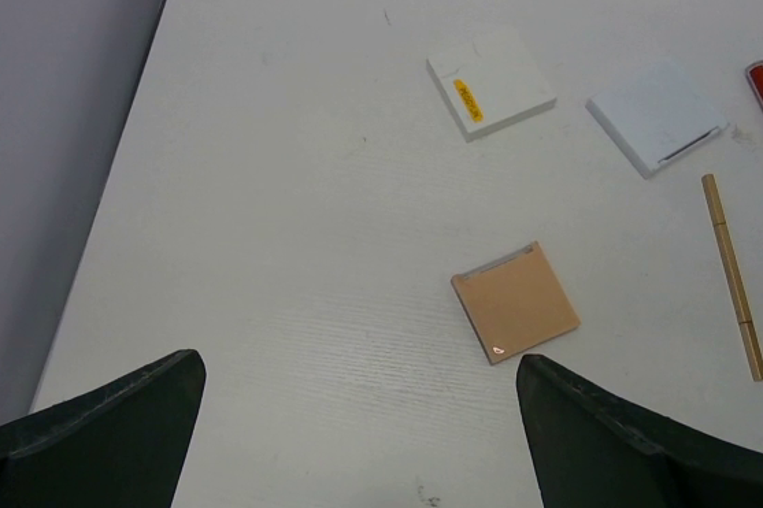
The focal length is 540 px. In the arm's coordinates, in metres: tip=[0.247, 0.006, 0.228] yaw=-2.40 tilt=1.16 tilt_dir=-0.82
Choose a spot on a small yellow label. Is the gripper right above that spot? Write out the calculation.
Small yellow label: pixel (462, 88)
Where the gripper would land: (381, 417)
Error right in the image ≈ 0.063 m
Error up in the image ≈ 0.245 m
Image right, in the arm's axes = (cos(yaw), sin(yaw)) = (cos(-2.40), sin(-2.40)) = (-0.737, -0.675)
Image up, in the arm's axes = (-sin(yaw), cos(yaw)) = (0.675, -0.737)
Move = error right · image right + error up · image up = 0.063 · (-0.737, -0.675) + 0.245 · (0.675, -0.737) = (0.119, -0.223) m
Goal = tip + move = (0.247, 0.006) + (0.119, -0.223) = (0.366, -0.217) m
Distance to move = √(0.119² + (-0.223)²) = 0.253 m
Lined up (within 0.02 m)? 0.253 ≥ 0.02, so no
